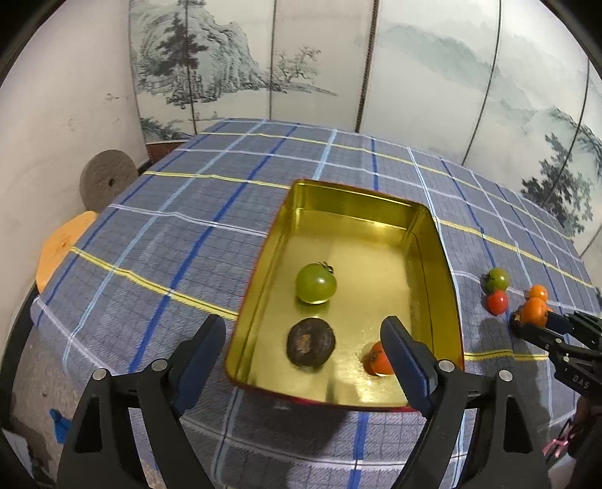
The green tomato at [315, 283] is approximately 3.7 centimetres in width.
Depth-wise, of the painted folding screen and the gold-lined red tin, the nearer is the gold-lined red tin.
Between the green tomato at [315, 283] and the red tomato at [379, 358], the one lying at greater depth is the green tomato.
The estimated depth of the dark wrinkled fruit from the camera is 16.3 centimetres.
